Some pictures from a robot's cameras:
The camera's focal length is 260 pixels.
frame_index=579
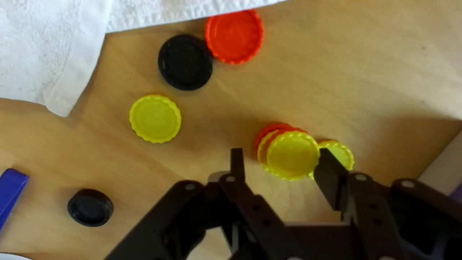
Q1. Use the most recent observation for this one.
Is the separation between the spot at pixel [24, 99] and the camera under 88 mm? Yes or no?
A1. No.

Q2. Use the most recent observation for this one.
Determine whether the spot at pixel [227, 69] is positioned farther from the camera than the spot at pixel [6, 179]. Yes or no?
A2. No.

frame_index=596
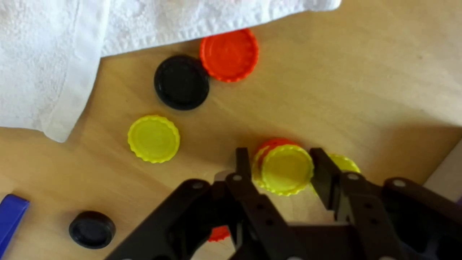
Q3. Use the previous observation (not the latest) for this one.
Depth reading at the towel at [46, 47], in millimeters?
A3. 143 mm.

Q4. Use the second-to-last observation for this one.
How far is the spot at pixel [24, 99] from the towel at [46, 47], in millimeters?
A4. 35 mm.

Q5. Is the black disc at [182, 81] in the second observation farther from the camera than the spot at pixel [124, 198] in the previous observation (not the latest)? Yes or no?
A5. No.

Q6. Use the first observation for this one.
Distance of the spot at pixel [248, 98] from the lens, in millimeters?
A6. 164 mm.

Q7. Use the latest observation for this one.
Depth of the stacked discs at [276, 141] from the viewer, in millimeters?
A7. 163 mm.

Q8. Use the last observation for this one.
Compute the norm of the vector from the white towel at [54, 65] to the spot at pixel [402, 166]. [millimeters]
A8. 219 mm.

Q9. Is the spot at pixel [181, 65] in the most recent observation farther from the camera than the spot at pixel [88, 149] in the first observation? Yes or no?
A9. No.

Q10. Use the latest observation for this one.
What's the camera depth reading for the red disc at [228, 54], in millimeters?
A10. 144 mm.

